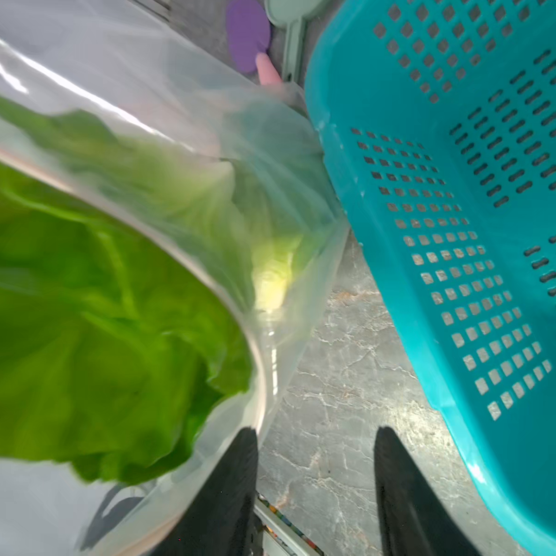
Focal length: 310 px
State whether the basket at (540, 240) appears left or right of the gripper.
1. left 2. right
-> 2
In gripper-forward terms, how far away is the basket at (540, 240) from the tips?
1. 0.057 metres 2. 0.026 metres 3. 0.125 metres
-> 3
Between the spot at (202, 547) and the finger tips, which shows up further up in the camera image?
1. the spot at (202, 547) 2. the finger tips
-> 2
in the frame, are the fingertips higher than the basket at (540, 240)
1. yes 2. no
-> 2
